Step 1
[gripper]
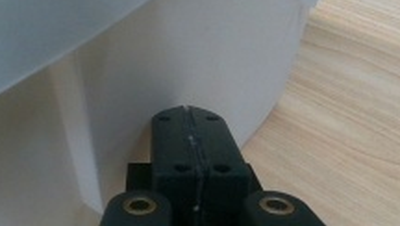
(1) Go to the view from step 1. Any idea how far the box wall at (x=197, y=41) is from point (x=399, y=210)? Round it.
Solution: 0.12m
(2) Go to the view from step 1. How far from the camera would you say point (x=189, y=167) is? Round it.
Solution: 0.08m
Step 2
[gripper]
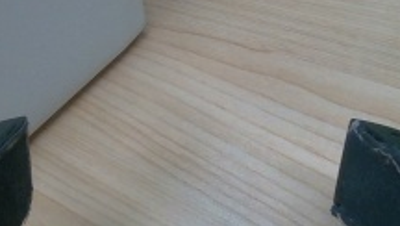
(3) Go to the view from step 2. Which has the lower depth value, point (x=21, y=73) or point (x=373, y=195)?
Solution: point (x=373, y=195)
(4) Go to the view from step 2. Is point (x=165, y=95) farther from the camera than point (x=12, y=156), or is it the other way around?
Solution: point (x=165, y=95)
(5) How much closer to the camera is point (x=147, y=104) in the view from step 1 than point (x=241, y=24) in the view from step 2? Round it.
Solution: 0.13m
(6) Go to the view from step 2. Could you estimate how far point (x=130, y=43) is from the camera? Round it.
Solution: 0.22m
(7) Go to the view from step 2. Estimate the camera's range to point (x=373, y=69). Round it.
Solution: 0.19m
